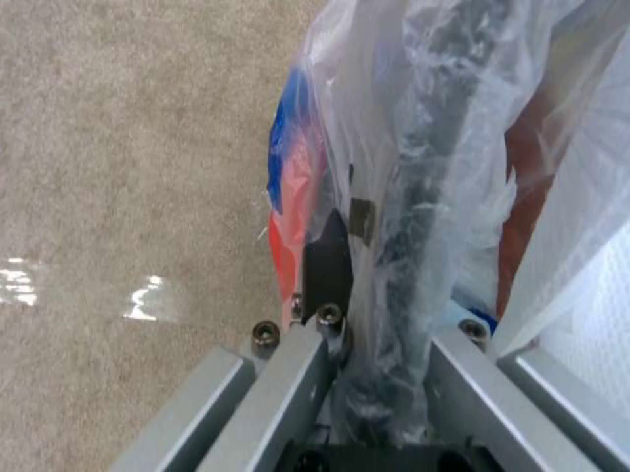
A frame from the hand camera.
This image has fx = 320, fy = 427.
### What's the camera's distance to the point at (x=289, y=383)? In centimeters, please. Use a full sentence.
The depth of the point at (x=289, y=383) is 7.7 cm.

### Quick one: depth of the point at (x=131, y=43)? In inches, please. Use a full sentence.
The camera sees the point at (x=131, y=43) at a depth of 18.8 in.

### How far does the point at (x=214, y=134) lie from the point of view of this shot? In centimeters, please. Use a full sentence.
Relative to the camera, the point at (x=214, y=134) sits at a depth of 47.0 cm.

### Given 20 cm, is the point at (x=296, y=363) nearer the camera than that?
yes

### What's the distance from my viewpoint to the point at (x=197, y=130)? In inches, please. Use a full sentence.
Looking through the camera, the point at (x=197, y=130) is about 18.4 in away.

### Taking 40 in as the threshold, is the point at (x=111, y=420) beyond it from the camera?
no

